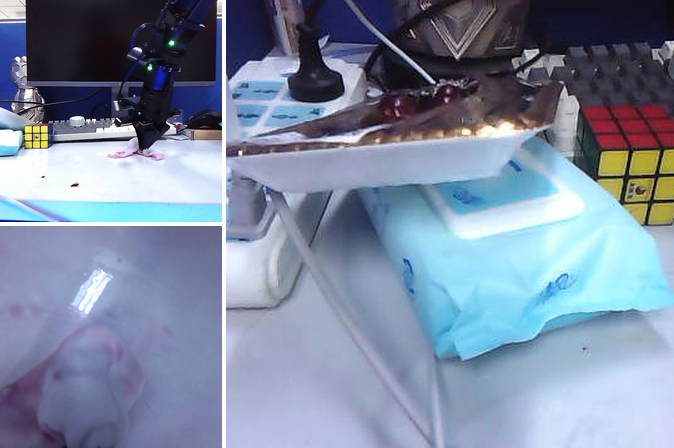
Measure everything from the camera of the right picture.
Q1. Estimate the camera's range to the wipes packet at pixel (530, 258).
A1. It's 24.7 cm away.

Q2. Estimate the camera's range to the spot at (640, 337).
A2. It's 26.9 cm away.

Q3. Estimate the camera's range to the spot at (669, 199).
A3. It's 33.0 cm away.

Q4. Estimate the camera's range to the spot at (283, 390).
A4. It's 25.9 cm away.

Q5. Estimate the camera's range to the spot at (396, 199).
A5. It's 29.6 cm away.

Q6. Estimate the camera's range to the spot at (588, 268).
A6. It's 25.0 cm away.

